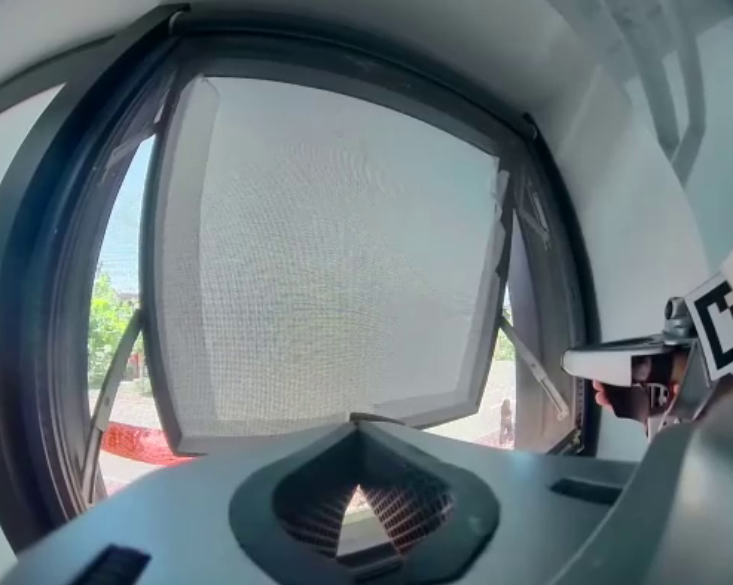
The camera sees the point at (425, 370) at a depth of 54.3 cm.
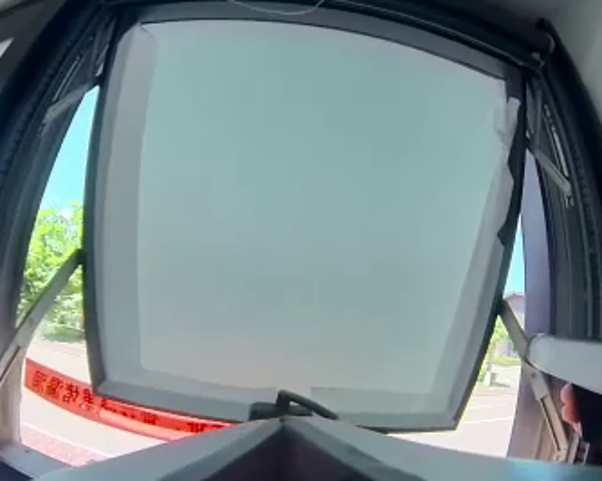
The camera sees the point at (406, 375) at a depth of 49.9 cm.
